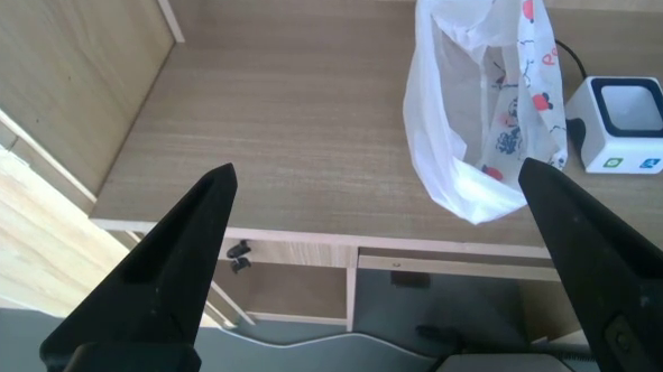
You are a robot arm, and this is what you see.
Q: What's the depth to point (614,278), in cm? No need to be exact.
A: 8 cm
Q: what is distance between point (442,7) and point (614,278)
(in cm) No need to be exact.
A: 54 cm
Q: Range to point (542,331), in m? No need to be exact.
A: 0.96 m
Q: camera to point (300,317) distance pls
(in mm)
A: 988 mm
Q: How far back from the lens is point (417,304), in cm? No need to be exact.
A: 109 cm
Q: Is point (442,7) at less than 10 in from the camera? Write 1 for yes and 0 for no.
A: 0
